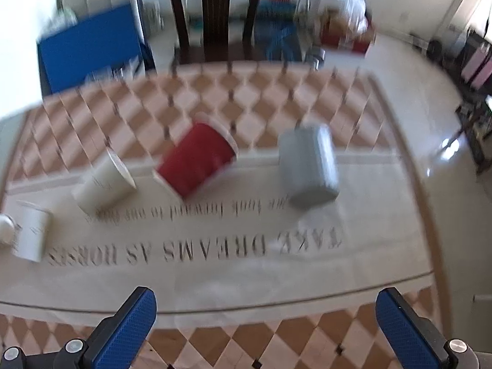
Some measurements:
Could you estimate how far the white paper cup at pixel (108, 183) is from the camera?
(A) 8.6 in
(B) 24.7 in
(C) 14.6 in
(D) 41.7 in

C

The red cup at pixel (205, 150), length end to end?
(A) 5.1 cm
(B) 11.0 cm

B

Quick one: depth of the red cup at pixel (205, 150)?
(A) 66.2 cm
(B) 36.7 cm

B

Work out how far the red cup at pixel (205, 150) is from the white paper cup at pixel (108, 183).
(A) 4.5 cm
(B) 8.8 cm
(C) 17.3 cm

C

